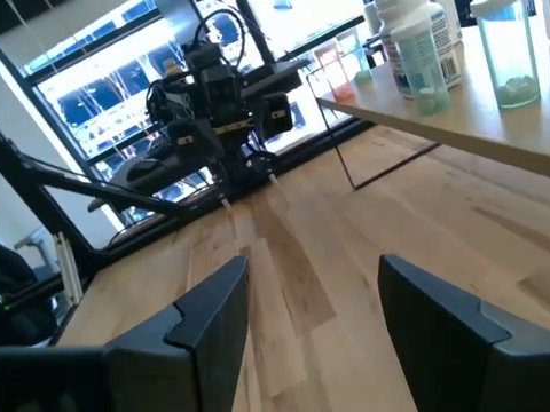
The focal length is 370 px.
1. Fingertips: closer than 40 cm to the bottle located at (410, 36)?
Yep.
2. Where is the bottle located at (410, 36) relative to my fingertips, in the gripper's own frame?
Right 8.1 cm / up 7.7 cm / forward 19.9 cm.
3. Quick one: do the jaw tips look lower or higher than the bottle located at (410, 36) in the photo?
Lower.
